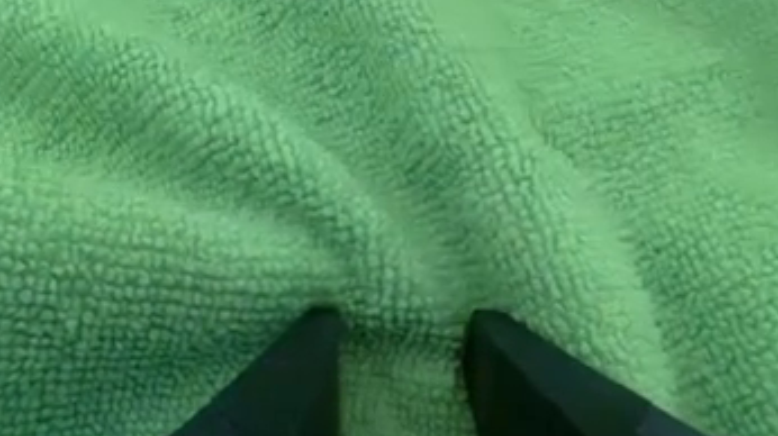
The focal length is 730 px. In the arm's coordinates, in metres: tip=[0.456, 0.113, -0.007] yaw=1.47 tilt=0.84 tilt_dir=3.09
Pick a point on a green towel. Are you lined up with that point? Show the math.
Green towel: at (219, 77)
Spot straight below the gripper: (424, 354)
Error right in the image ≈ -0.033 m
Error up in the image ≈ 0.046 m
Image right, in the arm's axes = (cos(yaw), sin(yaw)) = (cos(1.47), sin(1.47)) = (0.101, 0.995)
Image up, in the arm's axes = (-sin(yaw), cos(yaw)) = (-0.995, 0.101)
Move = error right · image right + error up · image up = -0.033 · (0.101, 0.995) + 0.046 · (-0.995, 0.101) = (-0.049, -0.028) m
Goal = tip + move = (0.456, 0.113) + (-0.049, -0.028) = (0.407, 0.085) m
Distance to move = √((-0.049)² + (-0.028)²) = 0.056 m
Lined up (within 0.02 m)? 0.056 ≥ 0.02, so no
